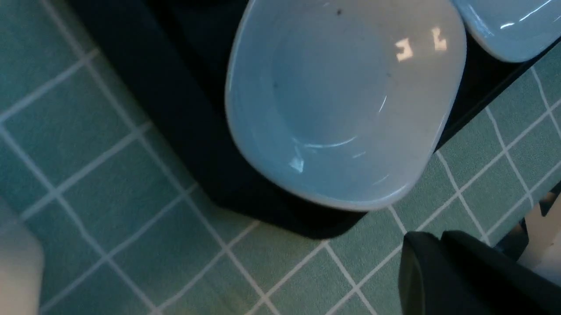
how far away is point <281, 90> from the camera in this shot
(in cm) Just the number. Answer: 21.9
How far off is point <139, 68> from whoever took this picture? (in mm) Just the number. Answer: 181
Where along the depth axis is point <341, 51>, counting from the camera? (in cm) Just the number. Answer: 22.8
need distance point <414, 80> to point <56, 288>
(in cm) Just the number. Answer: 22.9
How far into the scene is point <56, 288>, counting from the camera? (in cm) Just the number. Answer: 19.7
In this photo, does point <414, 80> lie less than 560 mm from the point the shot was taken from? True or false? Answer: True
